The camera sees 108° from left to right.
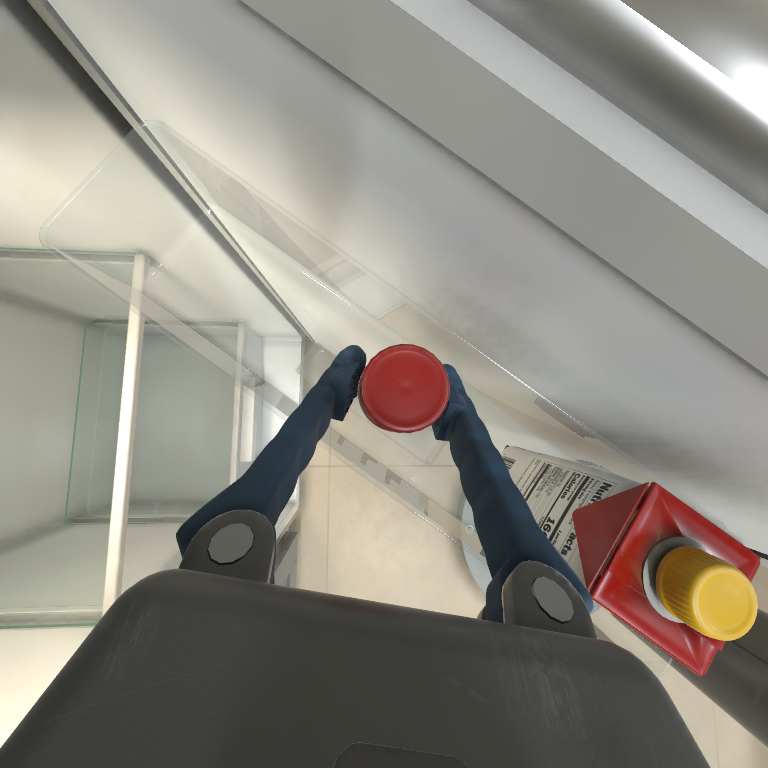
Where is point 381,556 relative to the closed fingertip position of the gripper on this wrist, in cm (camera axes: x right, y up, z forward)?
(-1.5, -52.6, 66.3)

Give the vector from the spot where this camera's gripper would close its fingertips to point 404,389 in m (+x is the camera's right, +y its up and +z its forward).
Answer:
(0.001, -0.006, -0.061)

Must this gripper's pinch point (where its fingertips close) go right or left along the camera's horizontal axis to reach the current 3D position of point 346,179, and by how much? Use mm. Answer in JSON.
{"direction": "left", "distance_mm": 22}

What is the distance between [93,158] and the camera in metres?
0.230

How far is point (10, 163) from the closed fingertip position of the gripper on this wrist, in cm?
37.8

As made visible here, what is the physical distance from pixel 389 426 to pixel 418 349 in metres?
0.034

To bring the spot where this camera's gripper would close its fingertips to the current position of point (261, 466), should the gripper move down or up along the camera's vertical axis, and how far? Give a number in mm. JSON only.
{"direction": "down", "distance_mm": 29}

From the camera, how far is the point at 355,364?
15.5 centimetres

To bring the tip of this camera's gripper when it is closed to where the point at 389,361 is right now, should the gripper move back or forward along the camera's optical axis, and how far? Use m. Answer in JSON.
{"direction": "back", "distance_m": 0.061}

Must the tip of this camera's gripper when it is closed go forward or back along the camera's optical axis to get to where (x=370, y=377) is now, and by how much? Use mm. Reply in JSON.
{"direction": "back", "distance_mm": 62}

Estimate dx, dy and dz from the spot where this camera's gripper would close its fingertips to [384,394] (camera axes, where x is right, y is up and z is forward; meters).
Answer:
(-0.007, -0.008, -0.062)

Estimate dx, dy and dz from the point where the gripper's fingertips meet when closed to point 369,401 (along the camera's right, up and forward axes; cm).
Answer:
(-1.4, -1.1, -6.3)

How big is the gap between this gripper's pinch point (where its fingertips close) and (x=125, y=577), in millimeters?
555

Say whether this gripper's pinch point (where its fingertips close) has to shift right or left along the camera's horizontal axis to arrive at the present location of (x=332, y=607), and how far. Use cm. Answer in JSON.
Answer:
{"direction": "left", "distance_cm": 1.7}

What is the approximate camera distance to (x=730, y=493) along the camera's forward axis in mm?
134

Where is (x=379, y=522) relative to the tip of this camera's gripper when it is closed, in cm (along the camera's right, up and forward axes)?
(-2.1, -42.7, 67.1)

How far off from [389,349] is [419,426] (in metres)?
0.034

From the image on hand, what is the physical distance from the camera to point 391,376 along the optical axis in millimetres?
115

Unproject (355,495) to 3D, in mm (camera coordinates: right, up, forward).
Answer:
(-88, -343, 850)

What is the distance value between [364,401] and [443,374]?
0.115 ft
